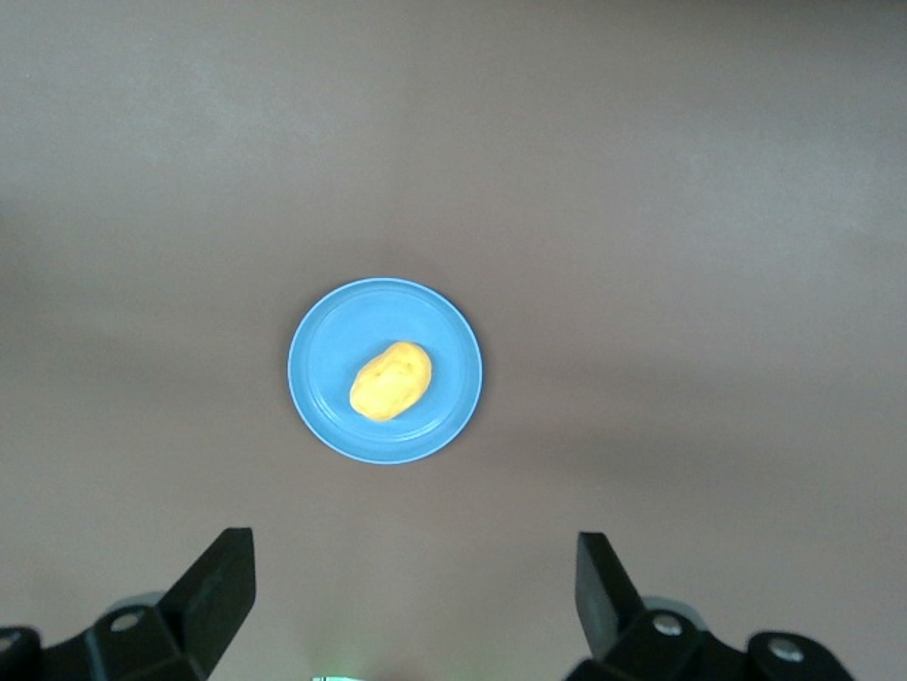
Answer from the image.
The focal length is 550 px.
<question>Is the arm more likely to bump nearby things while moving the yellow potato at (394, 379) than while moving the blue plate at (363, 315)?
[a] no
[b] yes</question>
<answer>a</answer>
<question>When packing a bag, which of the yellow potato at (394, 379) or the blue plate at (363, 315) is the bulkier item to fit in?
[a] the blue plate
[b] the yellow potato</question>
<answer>a</answer>
